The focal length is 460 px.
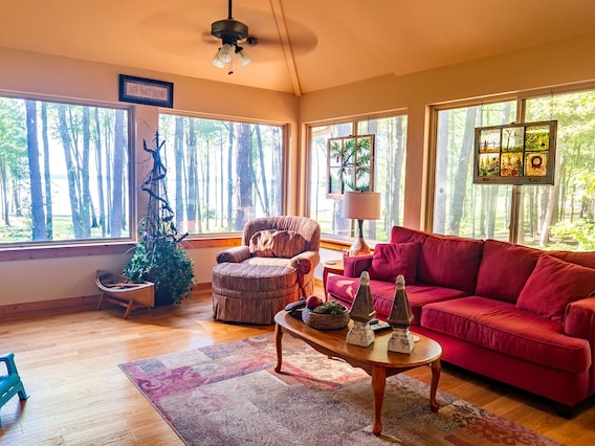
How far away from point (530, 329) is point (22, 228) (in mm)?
4363

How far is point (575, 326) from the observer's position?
259 cm

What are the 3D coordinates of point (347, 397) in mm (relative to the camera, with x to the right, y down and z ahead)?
(295, 1034, 2743)

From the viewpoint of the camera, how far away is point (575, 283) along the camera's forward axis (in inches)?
111

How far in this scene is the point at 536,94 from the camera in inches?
143

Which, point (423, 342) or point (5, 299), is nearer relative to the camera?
point (423, 342)

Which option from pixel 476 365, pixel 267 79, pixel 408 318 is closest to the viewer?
pixel 408 318

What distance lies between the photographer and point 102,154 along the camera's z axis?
473cm

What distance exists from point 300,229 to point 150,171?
1703mm

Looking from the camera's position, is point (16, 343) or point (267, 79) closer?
point (16, 343)

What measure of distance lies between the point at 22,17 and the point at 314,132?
326cm

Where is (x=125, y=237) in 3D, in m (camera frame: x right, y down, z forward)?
(-1.83, 0.15, 4.92)

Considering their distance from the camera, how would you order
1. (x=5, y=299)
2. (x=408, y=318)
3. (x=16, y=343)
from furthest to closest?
(x=5, y=299) → (x=16, y=343) → (x=408, y=318)

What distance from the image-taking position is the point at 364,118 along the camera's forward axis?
514 cm

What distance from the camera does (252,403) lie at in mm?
2638

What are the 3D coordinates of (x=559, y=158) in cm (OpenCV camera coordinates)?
(199, -49, 351)

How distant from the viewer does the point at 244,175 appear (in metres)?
5.71

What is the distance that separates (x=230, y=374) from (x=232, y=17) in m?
3.00

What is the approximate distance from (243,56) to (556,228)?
2928 mm

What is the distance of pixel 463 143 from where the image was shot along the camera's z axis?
4187 millimetres

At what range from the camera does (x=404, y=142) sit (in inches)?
186

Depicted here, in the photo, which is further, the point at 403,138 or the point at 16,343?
the point at 403,138

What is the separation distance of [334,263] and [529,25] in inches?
101
